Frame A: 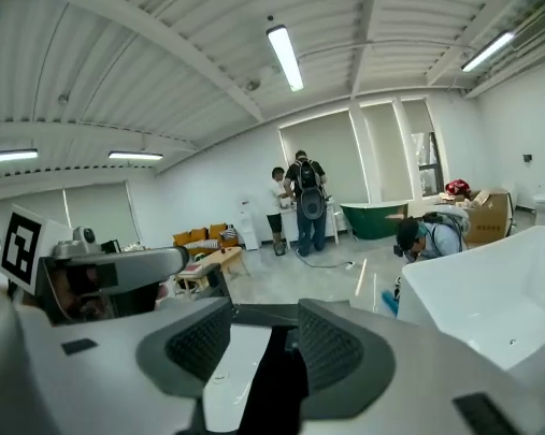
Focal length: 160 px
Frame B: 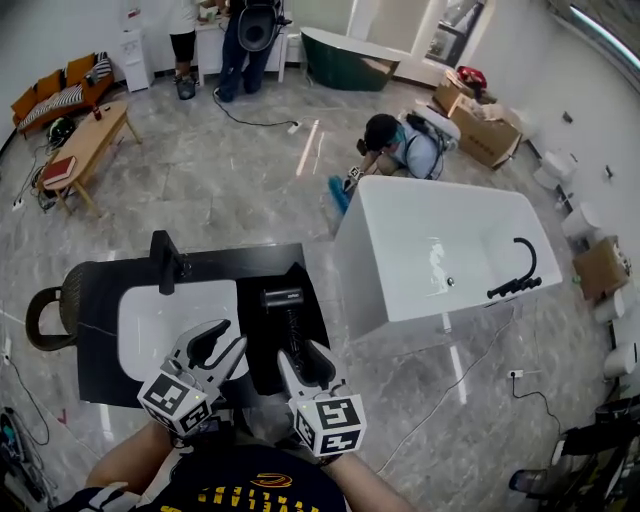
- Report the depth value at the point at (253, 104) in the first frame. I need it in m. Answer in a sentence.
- The point at (253, 104) in the first frame sits about 2.72 metres away.
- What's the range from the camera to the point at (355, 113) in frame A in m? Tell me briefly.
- Roughly 2.87 metres from the viewpoint.
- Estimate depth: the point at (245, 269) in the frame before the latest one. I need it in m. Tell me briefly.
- 2.52 metres or so.
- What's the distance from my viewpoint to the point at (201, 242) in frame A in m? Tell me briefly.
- Close to 3.89 metres.
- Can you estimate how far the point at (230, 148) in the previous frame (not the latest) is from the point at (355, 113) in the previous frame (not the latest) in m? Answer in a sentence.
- That's roughly 2.93 metres.
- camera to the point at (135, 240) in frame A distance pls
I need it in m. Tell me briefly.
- Close to 3.76 metres.
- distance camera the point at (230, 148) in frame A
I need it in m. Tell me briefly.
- 3.70 metres.
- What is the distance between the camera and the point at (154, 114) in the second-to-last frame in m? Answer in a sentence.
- I'd estimate 2.04 metres.
